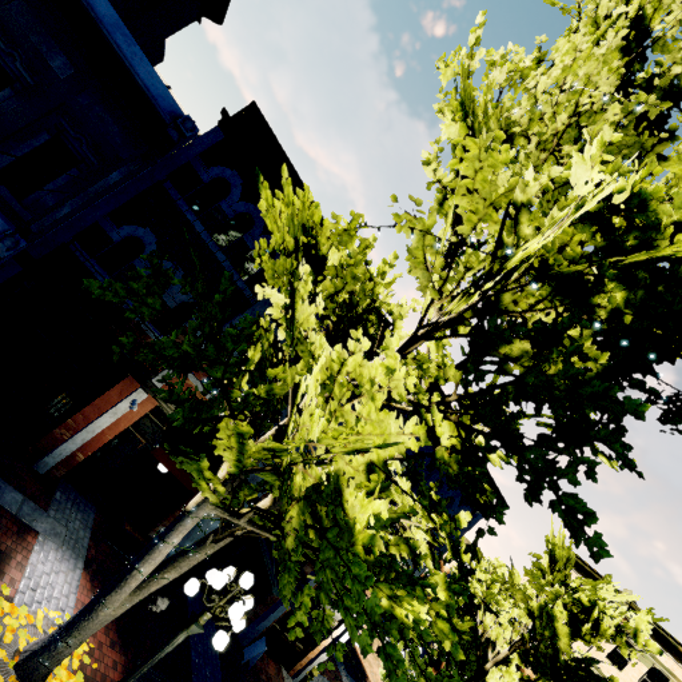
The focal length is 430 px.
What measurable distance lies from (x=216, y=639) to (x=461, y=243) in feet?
22.5

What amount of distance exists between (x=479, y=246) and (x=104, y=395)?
372 inches

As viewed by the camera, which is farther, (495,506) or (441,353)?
(441,353)

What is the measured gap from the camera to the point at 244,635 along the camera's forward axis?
1366 cm

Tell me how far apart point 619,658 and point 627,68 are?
3491 centimetres

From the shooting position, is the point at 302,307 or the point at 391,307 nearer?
the point at 302,307

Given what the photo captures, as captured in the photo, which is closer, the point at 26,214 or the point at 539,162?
the point at 539,162

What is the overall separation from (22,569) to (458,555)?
347 inches

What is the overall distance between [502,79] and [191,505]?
911cm

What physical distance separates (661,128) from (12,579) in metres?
13.6

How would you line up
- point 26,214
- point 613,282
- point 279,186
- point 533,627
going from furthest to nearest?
point 533,627 > point 279,186 > point 26,214 > point 613,282

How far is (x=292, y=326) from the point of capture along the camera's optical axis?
6.31 metres

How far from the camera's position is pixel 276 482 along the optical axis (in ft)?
21.4

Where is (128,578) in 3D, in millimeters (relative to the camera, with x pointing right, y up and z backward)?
(-3483, -3883, -7066)

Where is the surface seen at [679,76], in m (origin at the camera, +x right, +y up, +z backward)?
(5.18, 4.05, -6.51)

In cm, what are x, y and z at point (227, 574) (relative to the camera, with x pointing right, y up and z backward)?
(-188, -385, -716)

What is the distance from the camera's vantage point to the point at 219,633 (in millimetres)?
6682

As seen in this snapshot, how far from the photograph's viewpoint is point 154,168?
373 inches

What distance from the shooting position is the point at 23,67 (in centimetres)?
745

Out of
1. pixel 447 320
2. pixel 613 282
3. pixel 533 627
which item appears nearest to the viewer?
pixel 613 282

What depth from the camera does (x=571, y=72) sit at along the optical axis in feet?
22.9

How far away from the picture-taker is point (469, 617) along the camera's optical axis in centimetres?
1244

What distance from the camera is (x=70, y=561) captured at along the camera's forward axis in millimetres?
9415
